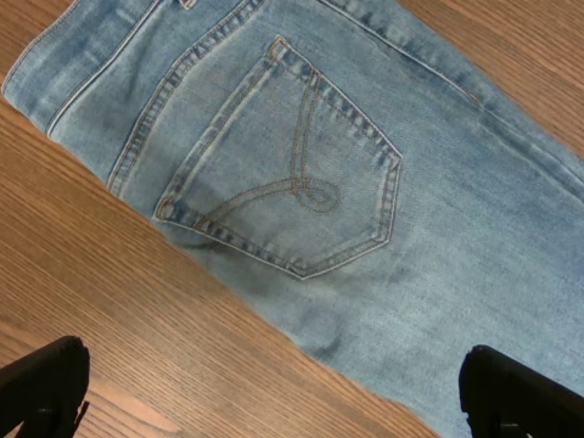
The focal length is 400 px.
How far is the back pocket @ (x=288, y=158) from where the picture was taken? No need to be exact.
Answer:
29 cm
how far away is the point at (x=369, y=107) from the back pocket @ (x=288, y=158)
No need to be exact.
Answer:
7 cm
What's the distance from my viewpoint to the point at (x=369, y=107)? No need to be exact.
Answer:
28 cm
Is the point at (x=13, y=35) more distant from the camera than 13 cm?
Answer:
yes
